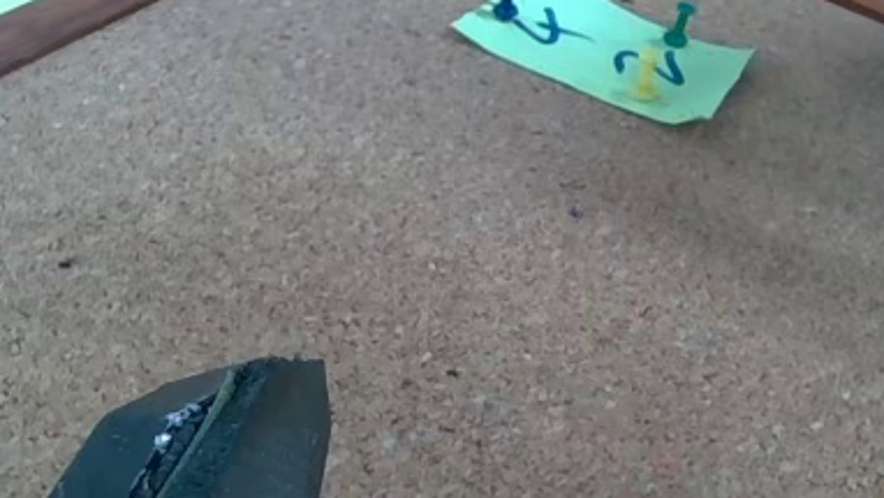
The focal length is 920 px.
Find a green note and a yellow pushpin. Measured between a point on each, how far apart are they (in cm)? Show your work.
Green note: at (570, 38), depth ≈ 26.4 cm
Yellow pushpin: at (649, 56), depth ≈ 26.6 cm
Gap across the image ≈ 2.4 cm
Depth gap = 26.6 - 26.4 = 0.2 cm
Straight-line distance = √(gap across the image² + depth gap²) = √(2.4² + 0.2²) = 2.4 cm
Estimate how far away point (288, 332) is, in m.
0.173
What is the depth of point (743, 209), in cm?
22.6
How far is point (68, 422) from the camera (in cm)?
15.1
